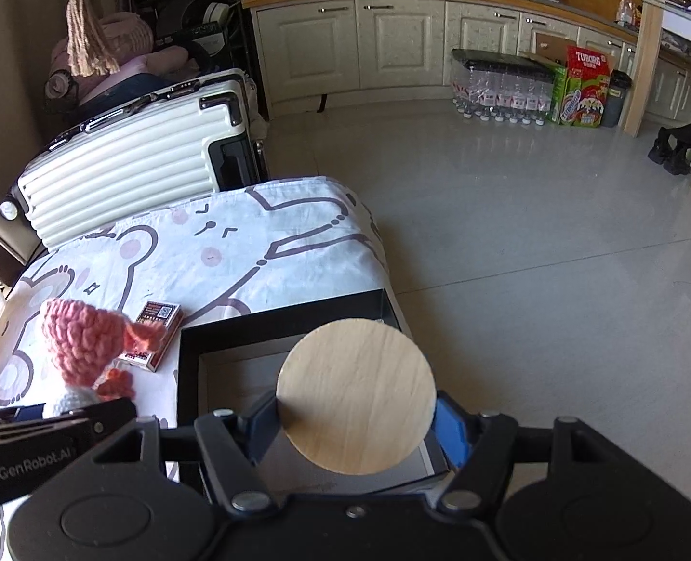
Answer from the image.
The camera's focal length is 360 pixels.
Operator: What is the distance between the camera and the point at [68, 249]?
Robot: 46.0 centimetres.
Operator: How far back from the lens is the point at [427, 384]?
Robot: 12.1 centimetres.
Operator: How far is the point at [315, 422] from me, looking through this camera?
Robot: 12.1 centimetres.
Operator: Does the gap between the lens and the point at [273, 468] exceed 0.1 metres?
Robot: Yes.
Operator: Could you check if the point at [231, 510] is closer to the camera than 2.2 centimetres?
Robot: No.
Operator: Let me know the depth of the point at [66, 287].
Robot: 41.4 centimetres.
